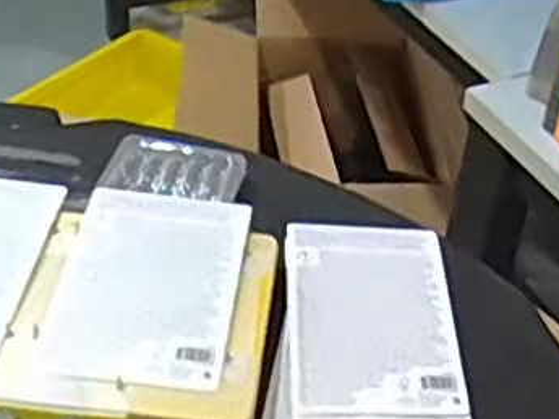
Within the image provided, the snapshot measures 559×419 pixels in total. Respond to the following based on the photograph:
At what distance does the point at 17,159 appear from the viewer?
815mm

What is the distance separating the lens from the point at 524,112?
3.120 ft

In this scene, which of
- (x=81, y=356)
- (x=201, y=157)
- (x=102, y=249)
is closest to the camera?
(x=81, y=356)

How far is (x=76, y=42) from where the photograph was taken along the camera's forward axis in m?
2.40

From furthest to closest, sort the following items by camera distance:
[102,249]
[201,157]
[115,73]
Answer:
[115,73]
[201,157]
[102,249]

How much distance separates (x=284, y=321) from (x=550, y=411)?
186 millimetres

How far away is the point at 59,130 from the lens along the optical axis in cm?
85.5

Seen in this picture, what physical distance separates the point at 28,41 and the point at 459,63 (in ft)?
5.17

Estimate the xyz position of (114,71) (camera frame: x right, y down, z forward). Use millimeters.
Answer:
(-357, -300, 2122)

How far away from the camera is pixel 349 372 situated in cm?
65.7

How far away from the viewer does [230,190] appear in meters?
0.78

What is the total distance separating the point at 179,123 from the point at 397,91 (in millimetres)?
379

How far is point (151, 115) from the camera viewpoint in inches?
83.50

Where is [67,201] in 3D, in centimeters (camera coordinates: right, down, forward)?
(-15.5, -0.7, 72.6)

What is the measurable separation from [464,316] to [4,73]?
1766 millimetres

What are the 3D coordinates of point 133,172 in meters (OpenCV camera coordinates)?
(-0.115, -0.030, 0.785)

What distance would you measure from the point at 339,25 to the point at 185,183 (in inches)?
38.96

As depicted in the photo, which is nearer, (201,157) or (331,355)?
(331,355)

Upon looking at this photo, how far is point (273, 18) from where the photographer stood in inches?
67.54

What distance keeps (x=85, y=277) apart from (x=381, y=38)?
109.1cm

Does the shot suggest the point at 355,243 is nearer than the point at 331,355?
No

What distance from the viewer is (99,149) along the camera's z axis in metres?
0.83
